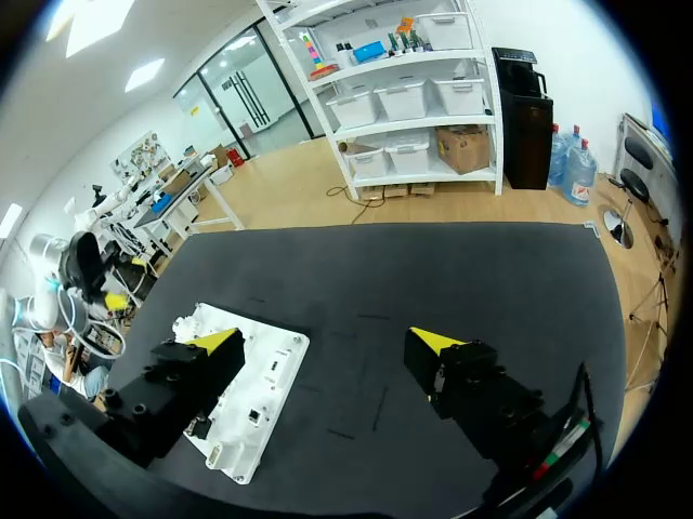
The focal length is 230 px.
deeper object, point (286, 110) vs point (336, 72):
point (286, 110)
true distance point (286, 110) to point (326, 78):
211 centimetres
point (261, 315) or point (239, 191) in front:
point (261, 315)
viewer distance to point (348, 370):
25 centimetres
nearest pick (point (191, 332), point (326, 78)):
point (191, 332)
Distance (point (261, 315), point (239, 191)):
282 centimetres
